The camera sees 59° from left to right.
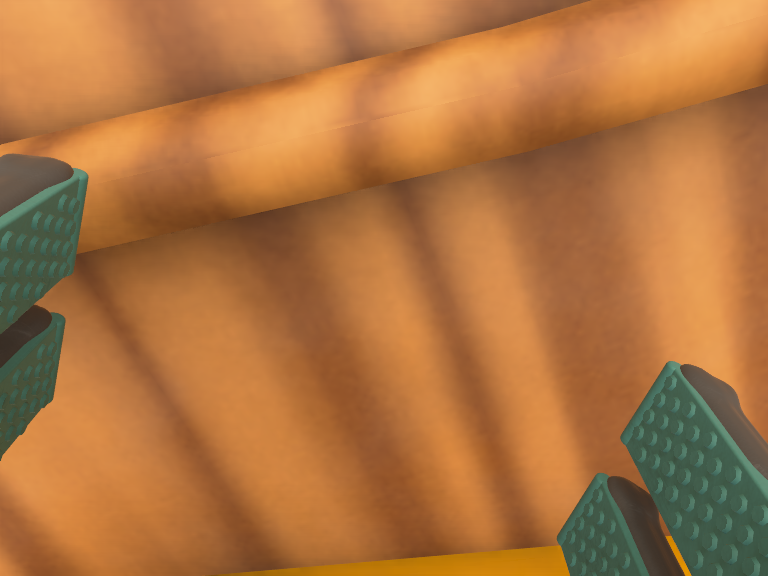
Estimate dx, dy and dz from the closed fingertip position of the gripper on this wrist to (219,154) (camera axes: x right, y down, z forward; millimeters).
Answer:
(-28, -45, 3)

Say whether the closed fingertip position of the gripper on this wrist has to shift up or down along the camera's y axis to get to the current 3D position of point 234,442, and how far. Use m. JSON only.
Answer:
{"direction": "down", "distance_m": 0.028}

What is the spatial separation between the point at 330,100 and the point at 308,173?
0.61 inches

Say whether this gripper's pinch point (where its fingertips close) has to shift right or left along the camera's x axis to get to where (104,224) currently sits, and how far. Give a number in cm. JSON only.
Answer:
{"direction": "left", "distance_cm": 5.4}

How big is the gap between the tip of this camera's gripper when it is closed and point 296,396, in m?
0.07

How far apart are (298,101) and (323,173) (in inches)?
0.61

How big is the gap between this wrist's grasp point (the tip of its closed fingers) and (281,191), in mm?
43

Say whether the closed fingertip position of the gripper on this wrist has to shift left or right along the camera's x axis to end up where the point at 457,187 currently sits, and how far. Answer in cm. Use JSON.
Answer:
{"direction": "right", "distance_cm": 2.5}

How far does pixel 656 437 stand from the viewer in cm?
12.8

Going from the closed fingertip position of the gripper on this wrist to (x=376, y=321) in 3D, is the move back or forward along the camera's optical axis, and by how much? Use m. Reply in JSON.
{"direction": "forward", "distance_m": 0.052}

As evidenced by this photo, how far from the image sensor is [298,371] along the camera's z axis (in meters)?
0.19

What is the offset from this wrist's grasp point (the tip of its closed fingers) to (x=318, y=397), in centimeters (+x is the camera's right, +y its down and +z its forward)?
(-1.3, 1.4, 6.2)

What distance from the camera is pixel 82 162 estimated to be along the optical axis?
14.0cm

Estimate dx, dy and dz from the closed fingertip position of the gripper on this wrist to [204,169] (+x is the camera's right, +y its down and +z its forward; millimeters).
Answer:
(-31, -42, 4)

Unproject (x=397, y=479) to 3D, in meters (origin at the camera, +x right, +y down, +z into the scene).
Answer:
(0.004, 0.060, 0.212)

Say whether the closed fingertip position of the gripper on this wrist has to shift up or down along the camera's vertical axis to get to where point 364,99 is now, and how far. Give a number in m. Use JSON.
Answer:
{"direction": "up", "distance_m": 0.056}

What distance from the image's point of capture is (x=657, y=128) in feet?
0.55

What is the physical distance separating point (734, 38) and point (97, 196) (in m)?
0.13

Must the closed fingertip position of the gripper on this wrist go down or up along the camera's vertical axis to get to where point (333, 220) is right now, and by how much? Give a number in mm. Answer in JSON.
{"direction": "up", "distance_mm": 35}

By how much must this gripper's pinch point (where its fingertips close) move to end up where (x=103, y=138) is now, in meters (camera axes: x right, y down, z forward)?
(-0.053, -0.049, 0.006)
